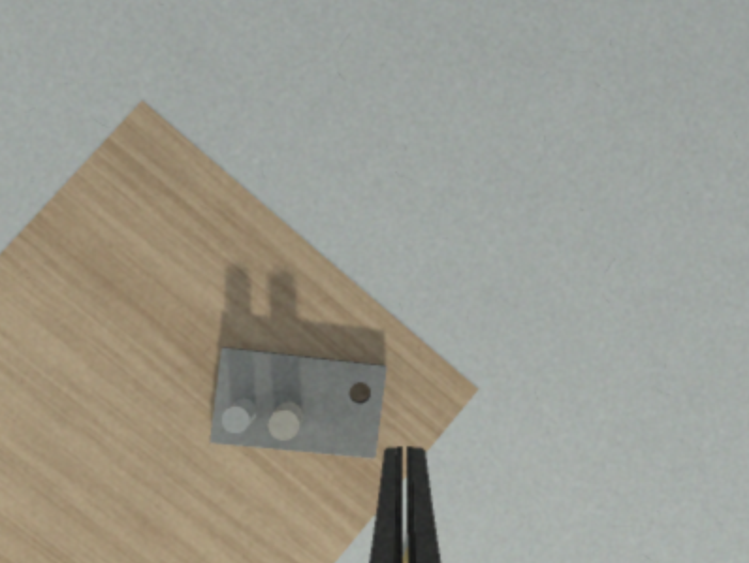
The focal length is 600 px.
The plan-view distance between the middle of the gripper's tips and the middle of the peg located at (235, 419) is 0.08 m.
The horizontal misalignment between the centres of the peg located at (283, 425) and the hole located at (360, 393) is 0.05 m.
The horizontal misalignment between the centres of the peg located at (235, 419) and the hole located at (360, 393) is 0.07 m.
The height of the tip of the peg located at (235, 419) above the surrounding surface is 0.03 m.
